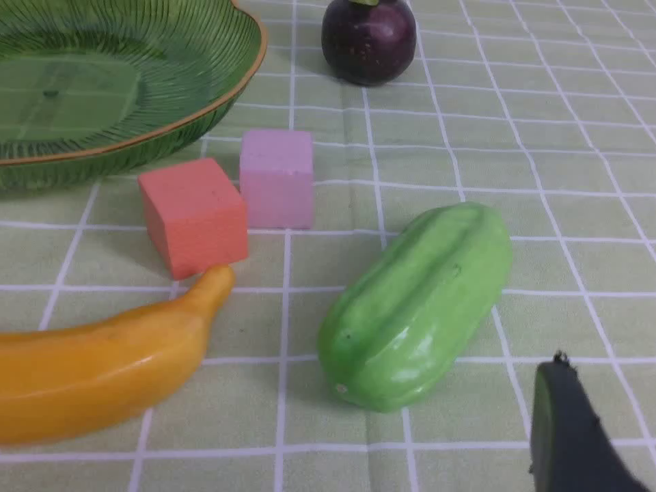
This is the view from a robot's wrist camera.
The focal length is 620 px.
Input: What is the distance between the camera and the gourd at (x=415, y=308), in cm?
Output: 22.2 centimetres
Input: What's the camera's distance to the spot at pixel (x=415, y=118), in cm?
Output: 40.5 centimetres
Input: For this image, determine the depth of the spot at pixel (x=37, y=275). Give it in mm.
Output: 290 millimetres
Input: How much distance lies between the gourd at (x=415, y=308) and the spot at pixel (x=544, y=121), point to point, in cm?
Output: 24.7 centimetres
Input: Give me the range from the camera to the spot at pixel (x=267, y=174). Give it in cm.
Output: 29.7 centimetres
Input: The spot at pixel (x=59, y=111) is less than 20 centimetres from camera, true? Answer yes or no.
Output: no
